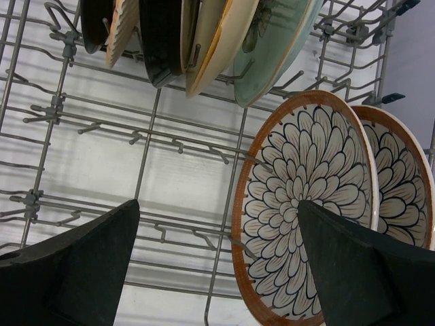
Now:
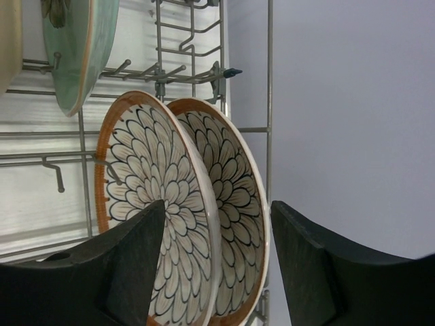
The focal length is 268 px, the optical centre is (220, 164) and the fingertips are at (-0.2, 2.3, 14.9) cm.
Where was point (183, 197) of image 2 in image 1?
[329, 192]
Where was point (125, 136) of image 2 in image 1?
[278, 140]
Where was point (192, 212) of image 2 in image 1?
[338, 206]
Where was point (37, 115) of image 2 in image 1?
[211, 117]
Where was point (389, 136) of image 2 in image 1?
out of view
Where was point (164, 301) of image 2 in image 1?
[285, 297]
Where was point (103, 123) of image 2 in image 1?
[262, 126]
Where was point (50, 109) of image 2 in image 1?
[221, 115]
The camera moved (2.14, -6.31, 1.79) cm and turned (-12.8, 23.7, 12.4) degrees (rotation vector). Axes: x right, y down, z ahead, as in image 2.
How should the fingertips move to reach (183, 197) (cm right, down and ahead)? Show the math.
Same point in image 1: (329, 192)
Lens distortion: small
Without the rotation = (329, 192) rotated by (12.8, -23.7, -12.4) degrees = (210, 121)
Shift in y = 121 - 197 = -76 px
Pixels from centre = 121 - 164 = -43 px
Depth = (focal length * move down - pixels from centre * move ahead) / shift = (268 * (-6.31) - (-43) * 1.79) / (-76) = (-1691.08 - (-76.97)) / (-76) = -1614.11 / (-76) = 21.2 cm
Right of the camera = (x - centre x) * depth / focal length = (183 - 220) * 21.2 / 268 = -2.9 cm
Down from the camera = (y - centre y) * depth / focal length = (197 - 164) * 21.2 / 268 = 2.6 cm
From the fingertips = (right, down, depth) - fingertips = (-2.9, 2.6, 21.2) - (-0.2, 2.3, 14.9) = (-2.7, 0.3, 6.3) cm
If I closed now, would that point be between the fingertips? no
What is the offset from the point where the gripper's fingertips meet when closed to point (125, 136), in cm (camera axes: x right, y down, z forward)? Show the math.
Same point in image 1: (278, 140)
Lens distortion: small
Without the rotation = (278, 140) rotated by (12.8, -23.7, -12.4) degrees = (152, 77)
Shift in y = 77 - 136 = -59 px
Pixels from centre = 77 - 164 = -87 px
Depth = (focal length * move down - pixels from centre * move ahead) / shift = (268 * (-6.31) - (-87) * 1.79) / (-59) = (-1691.08 - (-155.73)) / (-59) = -1535.35 / (-59) = 26.0 cm
Right of the camera = (x - centre x) * depth / focal length = (125 - 220) * 26.0 / 268 = -9.2 cm
Down from the camera = (y - centre y) * depth / focal length = (136 - 164) * 26.0 / 268 = -2.7 cm
From the fingertips = (right, down, depth) - fingertips = (-9.2, -2.7, 26.0) - (-0.2, 2.3, 14.9) = (-9.0, -5.0, 11.1) cm
If I closed now, would that point be between the fingertips? no
